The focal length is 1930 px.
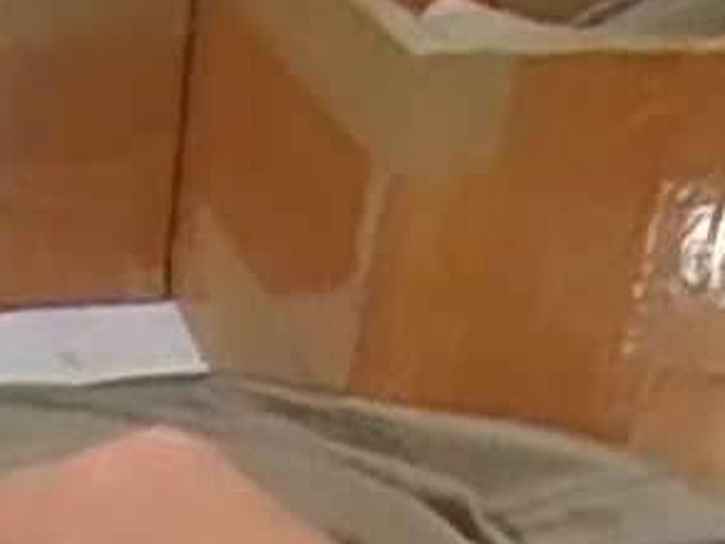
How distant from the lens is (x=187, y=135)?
62.0 centimetres

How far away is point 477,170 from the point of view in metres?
0.50

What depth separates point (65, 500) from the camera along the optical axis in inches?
12.96

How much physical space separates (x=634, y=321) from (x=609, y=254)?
2.3 centimetres

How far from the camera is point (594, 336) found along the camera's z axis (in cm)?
54.8

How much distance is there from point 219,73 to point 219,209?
0.150ft

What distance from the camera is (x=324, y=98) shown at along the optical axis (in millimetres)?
522

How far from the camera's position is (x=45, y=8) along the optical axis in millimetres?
597

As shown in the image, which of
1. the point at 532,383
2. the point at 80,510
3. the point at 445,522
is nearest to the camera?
the point at 80,510

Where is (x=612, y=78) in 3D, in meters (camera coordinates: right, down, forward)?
(0.062, -0.049, 0.498)

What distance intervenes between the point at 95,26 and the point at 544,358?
0.18 metres

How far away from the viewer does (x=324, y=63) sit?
51.8 cm

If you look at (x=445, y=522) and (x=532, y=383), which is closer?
(x=445, y=522)

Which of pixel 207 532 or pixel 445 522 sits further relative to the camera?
pixel 445 522

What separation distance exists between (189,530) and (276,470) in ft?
0.48

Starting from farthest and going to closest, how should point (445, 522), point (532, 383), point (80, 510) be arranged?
1. point (532, 383)
2. point (445, 522)
3. point (80, 510)

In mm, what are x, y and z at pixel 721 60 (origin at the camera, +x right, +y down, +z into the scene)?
(89, -52, 497)

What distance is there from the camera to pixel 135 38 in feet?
2.02

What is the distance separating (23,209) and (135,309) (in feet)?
0.18

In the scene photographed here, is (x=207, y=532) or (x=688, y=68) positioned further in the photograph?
(x=688, y=68)

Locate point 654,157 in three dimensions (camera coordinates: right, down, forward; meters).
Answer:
(0.075, -0.029, 0.512)

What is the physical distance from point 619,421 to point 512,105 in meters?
0.11

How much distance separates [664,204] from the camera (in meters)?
0.52
